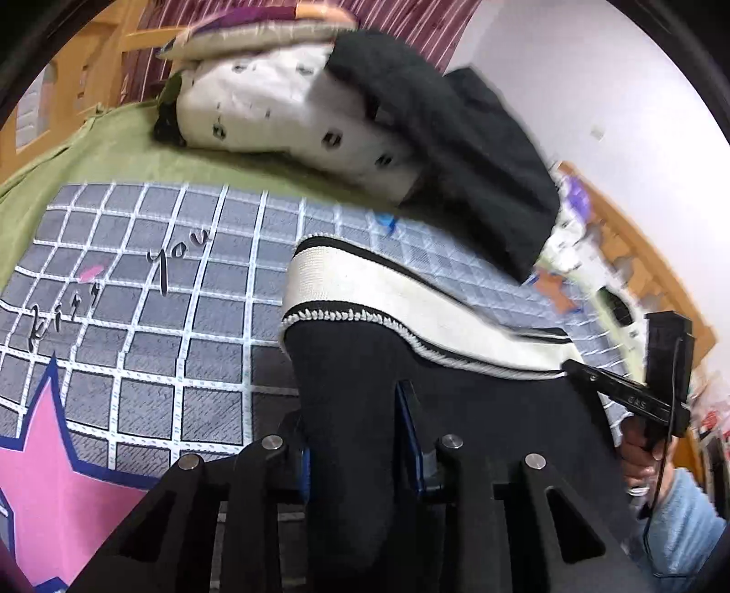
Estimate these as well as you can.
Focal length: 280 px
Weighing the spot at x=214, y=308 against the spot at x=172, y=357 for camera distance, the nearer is the spot at x=172, y=357.
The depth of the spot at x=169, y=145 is 33.0 centimetres.
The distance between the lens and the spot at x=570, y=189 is 100.9 centimetres.
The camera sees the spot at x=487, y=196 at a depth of 35.1 centimetres.
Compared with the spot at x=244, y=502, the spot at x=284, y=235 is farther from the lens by 20.4 centimetres.
